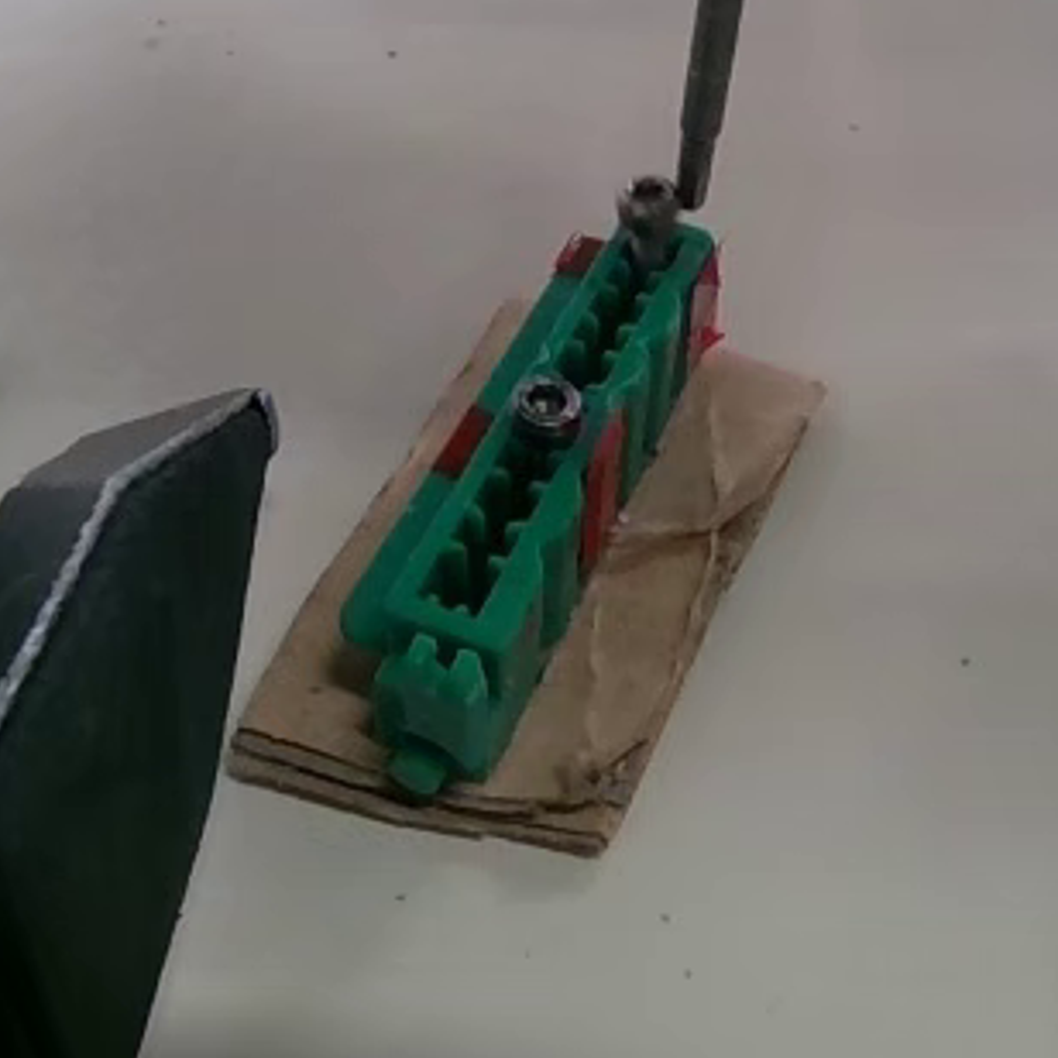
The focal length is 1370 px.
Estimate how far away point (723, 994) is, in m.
0.09
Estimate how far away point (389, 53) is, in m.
0.16
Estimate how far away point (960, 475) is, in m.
0.12
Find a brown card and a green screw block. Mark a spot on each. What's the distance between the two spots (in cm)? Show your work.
Brown card: pixel (602, 705), depth ≈ 9.8 cm
Green screw block: pixel (465, 602), depth ≈ 9.4 cm
Gap in the image plane ≈ 1.2 cm
Depth gap = 9.8 - 9.4 = 0.4 cm
Distance = √(gap in the image plane² + depth gap²) = √(1.2² + 0.4²) = 1.3 cm
